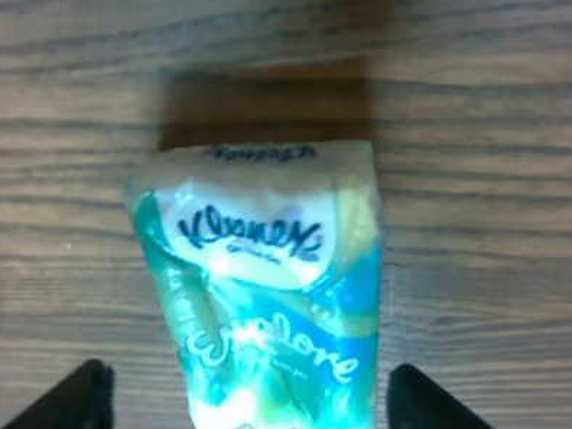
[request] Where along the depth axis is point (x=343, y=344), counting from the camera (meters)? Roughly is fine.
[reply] 0.10 m
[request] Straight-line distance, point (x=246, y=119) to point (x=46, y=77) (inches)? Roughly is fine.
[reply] 2 in
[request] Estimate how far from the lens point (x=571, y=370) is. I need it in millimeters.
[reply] 140 mm
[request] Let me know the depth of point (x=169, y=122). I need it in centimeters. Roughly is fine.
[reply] 11 cm
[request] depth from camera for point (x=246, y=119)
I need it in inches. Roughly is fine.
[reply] 4 in
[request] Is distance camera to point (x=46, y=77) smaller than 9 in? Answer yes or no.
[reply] yes
